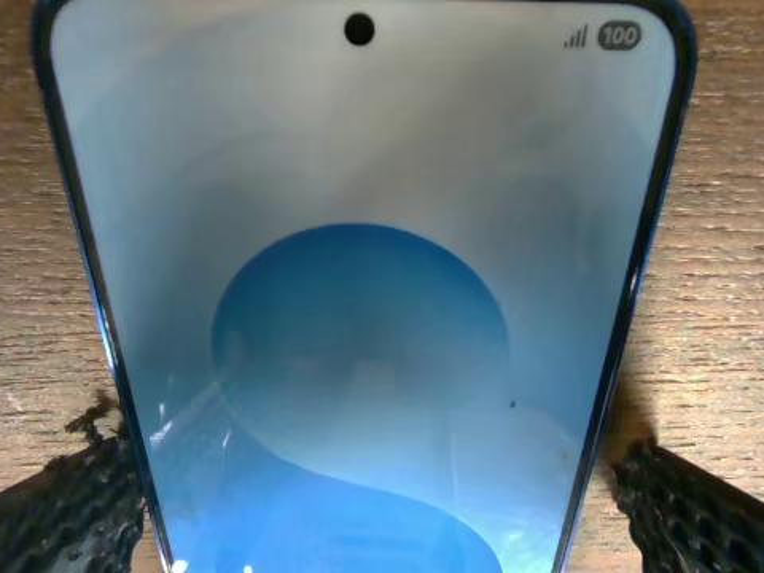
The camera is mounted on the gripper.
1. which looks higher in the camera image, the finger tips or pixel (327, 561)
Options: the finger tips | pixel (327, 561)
the finger tips
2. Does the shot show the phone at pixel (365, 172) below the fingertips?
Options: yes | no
no
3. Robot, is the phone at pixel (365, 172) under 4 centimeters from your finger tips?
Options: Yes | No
No
